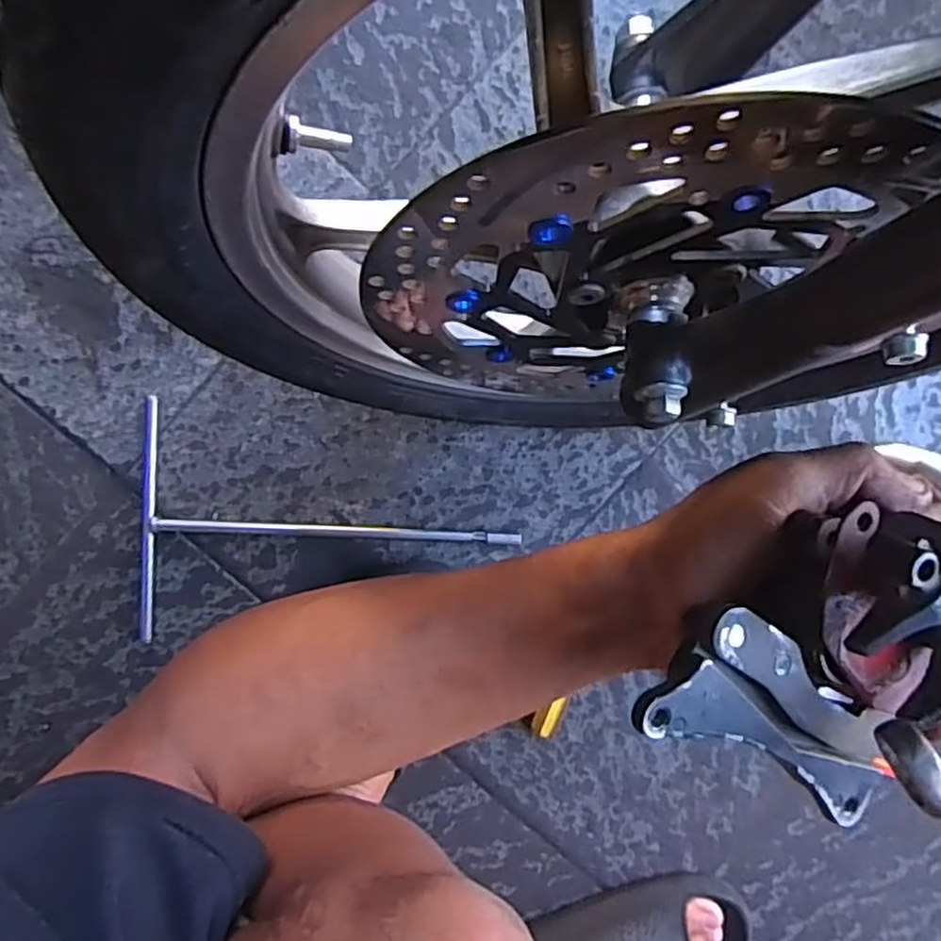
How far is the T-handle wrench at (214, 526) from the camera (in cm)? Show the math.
Edge pixels: (141, 528), (521, 536)
Physical size parallel to the image plane ~ 30.6 cm
Size in the image = sqrt((521 - 141)**2 + (536 - 528)**2) = 380 px
Focal length ~ 720 px
Depth = focal length * physical size / size in the image = 720 * 30.6 / 380 = 58.0 cm
